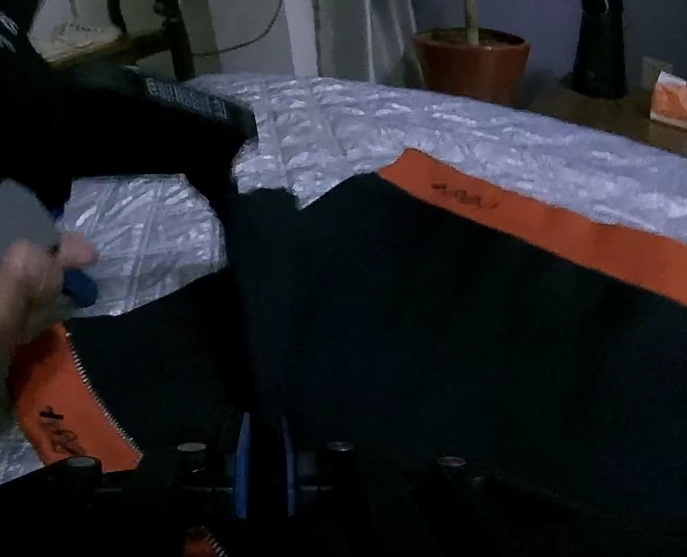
Which sits in front relative to the camera, the spot at column 556, row 296 or the spot at column 580, row 209?
Answer:
the spot at column 556, row 296
Which sits further from the lens, the spot at column 252, row 175 or the spot at column 580, row 247?
Answer:
the spot at column 252, row 175
Depth reading at the spot at column 259, row 86 in centimetres?
Answer:
about 63.6 centimeters
What is the depth value of the spot at column 276, row 175 in centimetres?
Answer:
about 41.5 centimeters
How far away does the spot at column 517, row 421 sit from the point where this was shot in centimetres?
Answer:
about 19.9 centimeters
